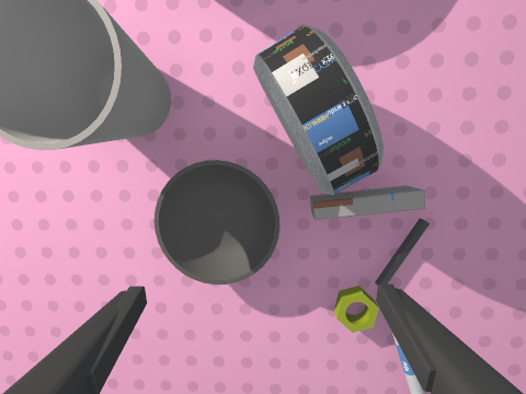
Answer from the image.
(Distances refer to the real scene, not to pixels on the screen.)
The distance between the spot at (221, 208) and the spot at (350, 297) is 11 cm.
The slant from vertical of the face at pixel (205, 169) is 29°.
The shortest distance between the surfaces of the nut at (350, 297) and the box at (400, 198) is 6 cm.
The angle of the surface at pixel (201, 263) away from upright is 32°.
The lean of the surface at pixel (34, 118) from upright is 8°.
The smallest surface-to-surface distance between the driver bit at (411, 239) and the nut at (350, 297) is 1 cm.
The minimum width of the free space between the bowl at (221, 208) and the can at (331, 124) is 3 cm.
